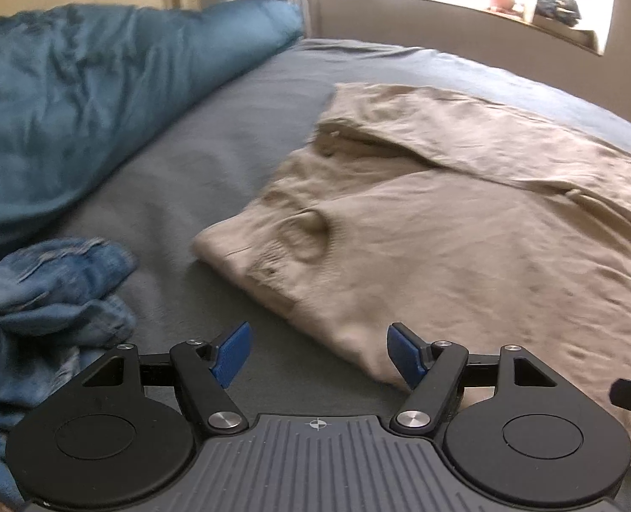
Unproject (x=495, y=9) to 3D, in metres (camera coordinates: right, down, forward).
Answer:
(0.905, -1.232, 1.027)

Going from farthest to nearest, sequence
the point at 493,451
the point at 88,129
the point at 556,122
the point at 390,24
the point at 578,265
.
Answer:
the point at 390,24
the point at 556,122
the point at 88,129
the point at 578,265
the point at 493,451

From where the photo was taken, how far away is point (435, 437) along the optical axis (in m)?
0.056

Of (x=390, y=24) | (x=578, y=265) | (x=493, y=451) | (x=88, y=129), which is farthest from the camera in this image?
(x=390, y=24)

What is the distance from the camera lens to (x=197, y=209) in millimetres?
270

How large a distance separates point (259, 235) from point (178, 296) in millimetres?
75

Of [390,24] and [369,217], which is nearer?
[369,217]

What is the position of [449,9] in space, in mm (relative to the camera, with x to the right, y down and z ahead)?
(580, -1069, 968)

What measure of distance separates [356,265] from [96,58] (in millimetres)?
439

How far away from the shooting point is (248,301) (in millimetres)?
207

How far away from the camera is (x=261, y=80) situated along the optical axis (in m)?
0.491

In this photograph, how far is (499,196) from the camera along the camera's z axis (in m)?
0.246

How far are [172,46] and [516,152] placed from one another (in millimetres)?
489

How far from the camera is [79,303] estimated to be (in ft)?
0.585

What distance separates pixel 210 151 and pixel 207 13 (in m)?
0.400

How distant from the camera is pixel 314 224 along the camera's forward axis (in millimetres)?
232

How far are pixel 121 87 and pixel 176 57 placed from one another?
100mm

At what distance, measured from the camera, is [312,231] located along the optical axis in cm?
23.0

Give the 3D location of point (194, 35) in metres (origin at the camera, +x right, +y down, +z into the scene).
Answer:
(-0.198, -0.353, 0.392)

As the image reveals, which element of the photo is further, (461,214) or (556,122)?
(556,122)

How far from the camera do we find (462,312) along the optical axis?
183 millimetres

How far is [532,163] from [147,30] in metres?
0.578

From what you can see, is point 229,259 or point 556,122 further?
point 556,122
